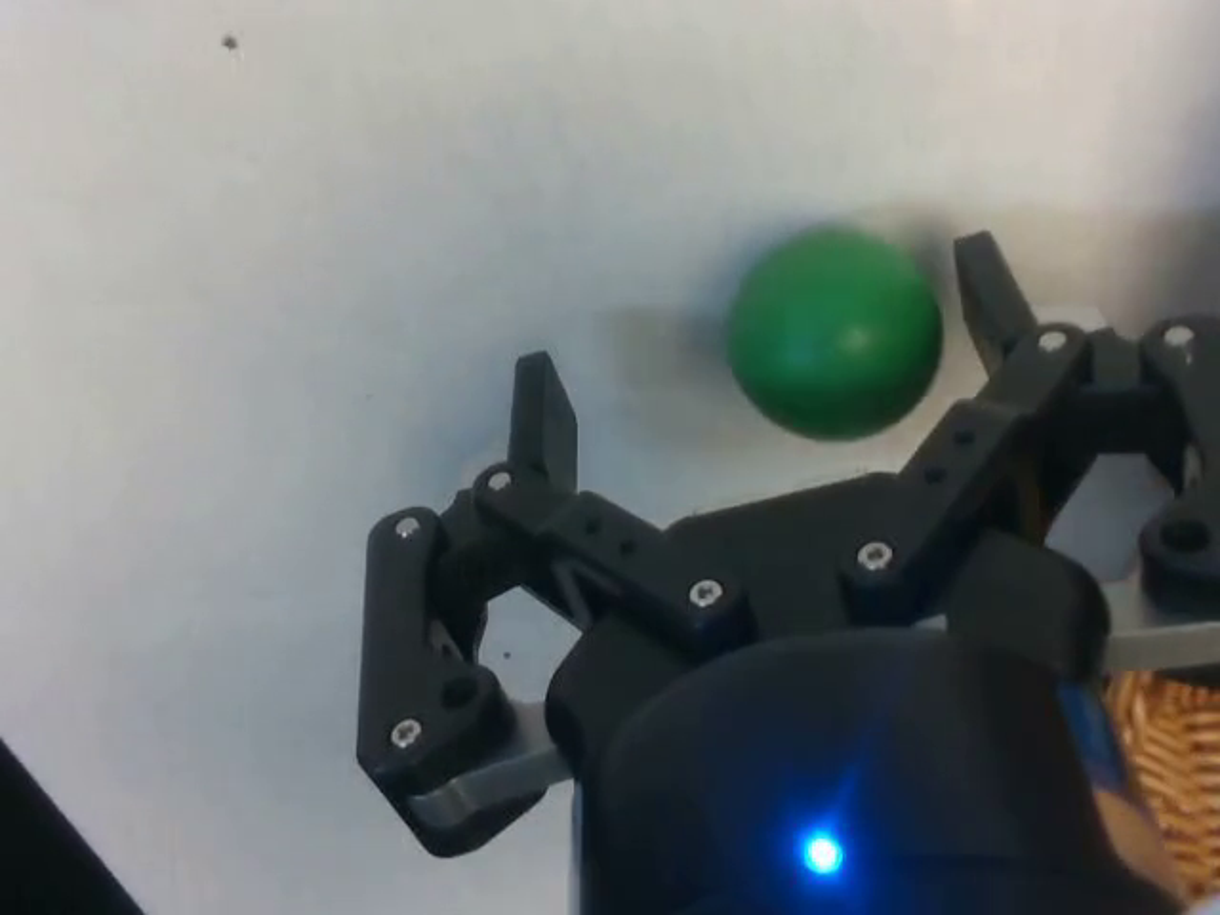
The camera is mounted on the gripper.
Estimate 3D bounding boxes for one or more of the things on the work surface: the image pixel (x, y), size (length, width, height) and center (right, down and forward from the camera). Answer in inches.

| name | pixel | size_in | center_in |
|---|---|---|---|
| green ball | [835, 334] | [1.5, 1.2, 1.9] | [1.7, -1.2, 9.2] |

